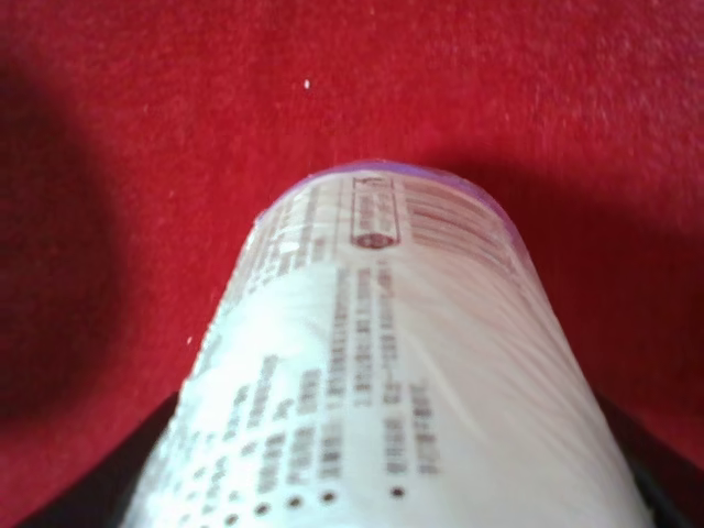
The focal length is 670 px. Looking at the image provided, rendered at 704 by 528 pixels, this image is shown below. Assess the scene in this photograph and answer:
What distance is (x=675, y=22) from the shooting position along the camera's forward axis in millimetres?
155

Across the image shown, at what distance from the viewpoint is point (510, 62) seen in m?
0.164

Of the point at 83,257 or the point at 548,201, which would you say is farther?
the point at 83,257

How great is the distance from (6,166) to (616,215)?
0.561ft

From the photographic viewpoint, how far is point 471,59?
16.5 cm

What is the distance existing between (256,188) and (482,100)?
2.57 inches

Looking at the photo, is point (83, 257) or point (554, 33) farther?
point (83, 257)

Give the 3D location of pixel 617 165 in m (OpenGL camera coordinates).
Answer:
(0.066, 0.025, -0.169)

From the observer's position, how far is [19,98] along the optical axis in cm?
18.8

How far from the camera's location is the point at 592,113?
0.166 metres

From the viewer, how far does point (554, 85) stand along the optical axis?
0.540ft

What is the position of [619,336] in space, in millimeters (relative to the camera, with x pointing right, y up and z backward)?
(73, -20, -186)

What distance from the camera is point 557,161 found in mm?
171

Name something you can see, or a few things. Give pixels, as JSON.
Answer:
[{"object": "cylinder", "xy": [380, 374]}]

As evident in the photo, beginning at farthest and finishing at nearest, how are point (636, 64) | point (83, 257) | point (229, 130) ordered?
point (83, 257)
point (229, 130)
point (636, 64)

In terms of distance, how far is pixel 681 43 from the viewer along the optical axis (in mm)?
157

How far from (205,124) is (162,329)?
0.067 m

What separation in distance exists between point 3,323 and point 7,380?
2.2 cm
